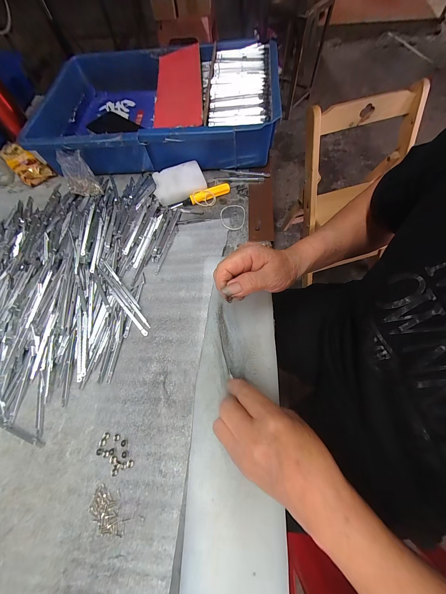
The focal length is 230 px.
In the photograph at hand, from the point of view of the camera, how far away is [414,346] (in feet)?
0.632

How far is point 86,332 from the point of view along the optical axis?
293mm

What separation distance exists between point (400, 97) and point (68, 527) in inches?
40.87

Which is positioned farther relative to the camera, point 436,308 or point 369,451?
point 369,451

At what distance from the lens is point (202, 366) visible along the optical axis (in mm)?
271

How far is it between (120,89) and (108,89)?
0.026m

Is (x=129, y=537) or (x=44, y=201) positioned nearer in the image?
(x=129, y=537)

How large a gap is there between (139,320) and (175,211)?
19.1cm

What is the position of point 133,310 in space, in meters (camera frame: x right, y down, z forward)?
(-0.119, 0.018, 0.307)

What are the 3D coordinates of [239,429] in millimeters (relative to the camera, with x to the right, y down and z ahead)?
(14, 111, 191)

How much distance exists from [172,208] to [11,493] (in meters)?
0.401

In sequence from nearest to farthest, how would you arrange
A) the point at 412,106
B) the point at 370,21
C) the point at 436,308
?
the point at 436,308
the point at 412,106
the point at 370,21

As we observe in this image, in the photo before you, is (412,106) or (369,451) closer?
(369,451)

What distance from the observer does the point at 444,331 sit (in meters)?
0.175

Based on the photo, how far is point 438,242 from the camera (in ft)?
0.796

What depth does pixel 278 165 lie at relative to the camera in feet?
4.129

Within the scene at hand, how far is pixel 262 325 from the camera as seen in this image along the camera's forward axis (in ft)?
0.955

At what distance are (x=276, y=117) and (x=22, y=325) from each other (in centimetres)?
44.0

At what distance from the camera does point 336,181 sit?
3.806 feet

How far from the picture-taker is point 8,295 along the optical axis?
0.954 ft

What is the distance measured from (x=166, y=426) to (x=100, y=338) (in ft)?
0.448

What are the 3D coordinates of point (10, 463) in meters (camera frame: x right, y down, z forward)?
(-0.231, 0.181, 0.250)

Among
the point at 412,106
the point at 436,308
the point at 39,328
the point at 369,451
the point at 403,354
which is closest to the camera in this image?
the point at 436,308
